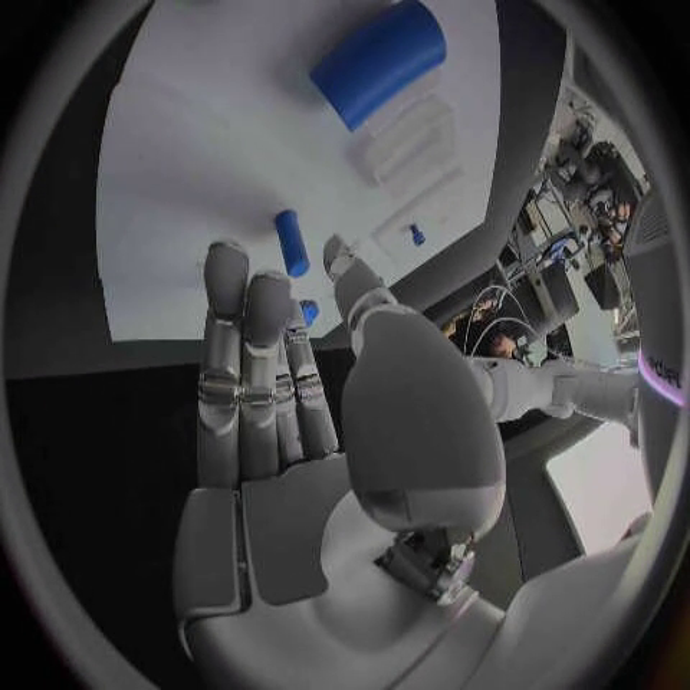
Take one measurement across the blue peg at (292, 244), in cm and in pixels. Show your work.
Physical size ≈ 4.6 cm
Endpoints: (283, 210), (301, 277)
Size in the image = √((301 - 283)² + (277 - 210)²) = 69 px
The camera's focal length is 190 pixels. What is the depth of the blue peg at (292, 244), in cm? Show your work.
Depth = focal length · physical size / size in the image = 190 · 4.6 / 69 = 12.7 cm
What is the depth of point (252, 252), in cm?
15.1
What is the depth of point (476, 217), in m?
0.236
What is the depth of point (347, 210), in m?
0.160
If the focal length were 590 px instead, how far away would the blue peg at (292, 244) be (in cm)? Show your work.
Depth = focal length · physical size / size in the image = 590 · 4.6 / 69 = 39.3 cm
